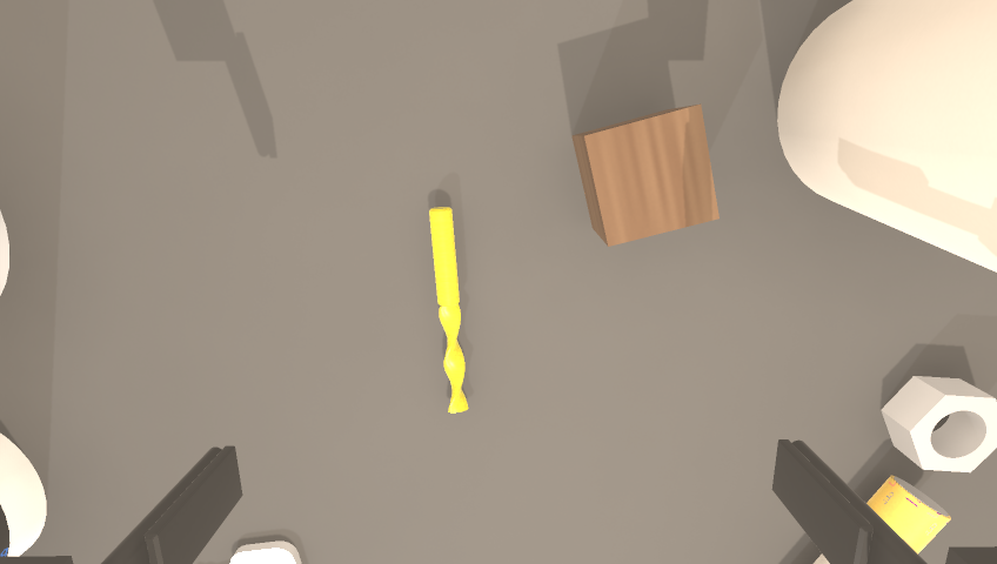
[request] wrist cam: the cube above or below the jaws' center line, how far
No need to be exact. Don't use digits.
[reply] Five centimetres up.
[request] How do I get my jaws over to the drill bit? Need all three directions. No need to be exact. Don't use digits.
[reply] Two centimetres to the left, then one centimetre up, then six centimetres forward.
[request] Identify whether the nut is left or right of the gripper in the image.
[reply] Right.
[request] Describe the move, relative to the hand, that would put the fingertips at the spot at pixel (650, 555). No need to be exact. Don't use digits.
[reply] Five centimetres to the right, then eight centimetres down, then seven centimetres forward.
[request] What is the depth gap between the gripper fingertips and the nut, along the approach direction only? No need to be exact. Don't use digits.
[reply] Six centimetres.
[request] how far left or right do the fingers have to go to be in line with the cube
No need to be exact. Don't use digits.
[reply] Three centimetres to the right.
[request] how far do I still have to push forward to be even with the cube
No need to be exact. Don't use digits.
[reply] Four centimetres.
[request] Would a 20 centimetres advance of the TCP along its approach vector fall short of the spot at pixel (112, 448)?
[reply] No.
